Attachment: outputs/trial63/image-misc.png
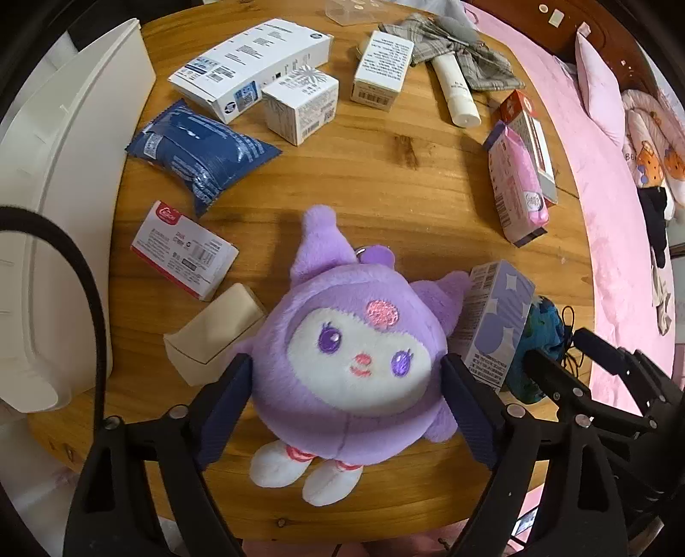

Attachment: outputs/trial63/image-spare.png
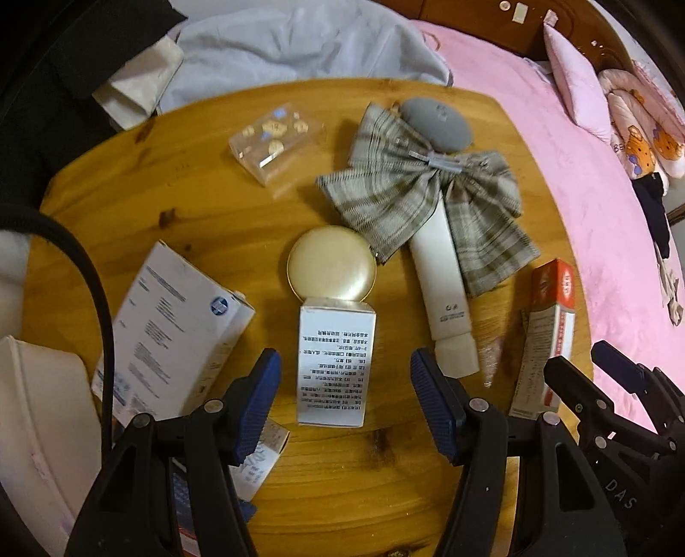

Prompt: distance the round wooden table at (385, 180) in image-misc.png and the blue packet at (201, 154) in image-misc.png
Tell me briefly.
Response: Somewhere around 4.9in.

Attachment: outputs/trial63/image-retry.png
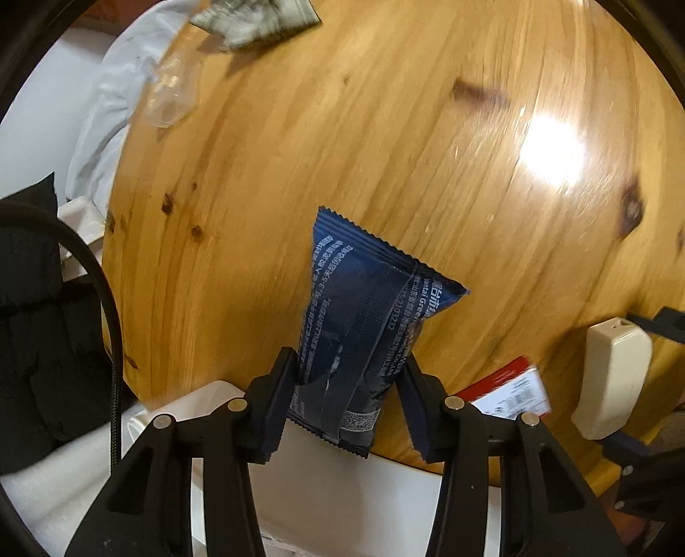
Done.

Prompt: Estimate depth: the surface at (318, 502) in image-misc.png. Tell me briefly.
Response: Estimated at 4.2in.

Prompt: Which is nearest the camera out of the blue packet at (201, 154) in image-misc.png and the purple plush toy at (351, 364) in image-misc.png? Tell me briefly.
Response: Closer: the purple plush toy

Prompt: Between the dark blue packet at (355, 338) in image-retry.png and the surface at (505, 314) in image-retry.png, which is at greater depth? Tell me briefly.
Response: My answer is the surface at (505, 314) in image-retry.png.

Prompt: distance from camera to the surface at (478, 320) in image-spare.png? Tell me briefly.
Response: The surface at (478, 320) in image-spare.png sits about 8.1in away.

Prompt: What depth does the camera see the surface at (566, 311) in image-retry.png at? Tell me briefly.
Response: Approximately 4.2in.

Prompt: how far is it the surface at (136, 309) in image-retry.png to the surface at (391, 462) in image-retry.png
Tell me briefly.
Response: Somewhere around 11.0in.

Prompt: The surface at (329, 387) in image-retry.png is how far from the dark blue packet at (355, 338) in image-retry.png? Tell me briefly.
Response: My estimate is 1.0in.

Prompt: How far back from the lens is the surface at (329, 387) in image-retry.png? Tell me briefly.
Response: About 4.2in.

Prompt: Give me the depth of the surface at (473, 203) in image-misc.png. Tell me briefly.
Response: Somewhere near 7.0in.

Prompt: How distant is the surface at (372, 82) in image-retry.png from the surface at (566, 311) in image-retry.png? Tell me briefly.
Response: Somewhere around 6.6in.

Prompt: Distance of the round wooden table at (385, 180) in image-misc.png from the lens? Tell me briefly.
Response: Around 6.7in.

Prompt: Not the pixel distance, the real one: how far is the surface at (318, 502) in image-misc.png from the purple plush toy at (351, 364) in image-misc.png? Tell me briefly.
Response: Straight line: 3.5in.

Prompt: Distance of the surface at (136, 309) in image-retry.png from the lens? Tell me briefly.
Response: I'd estimate 8.8in.

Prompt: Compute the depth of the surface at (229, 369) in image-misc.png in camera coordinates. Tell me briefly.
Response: It's about 3.6in away.

